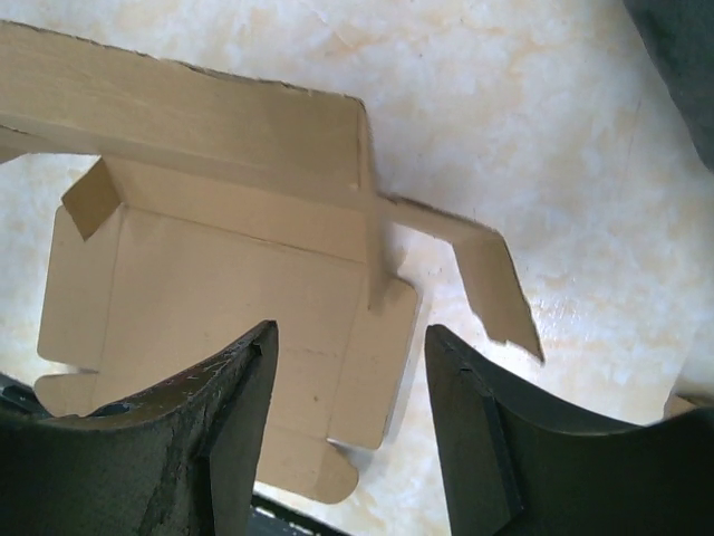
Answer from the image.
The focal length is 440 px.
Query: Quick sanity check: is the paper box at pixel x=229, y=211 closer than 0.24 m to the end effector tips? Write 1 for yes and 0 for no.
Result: 0
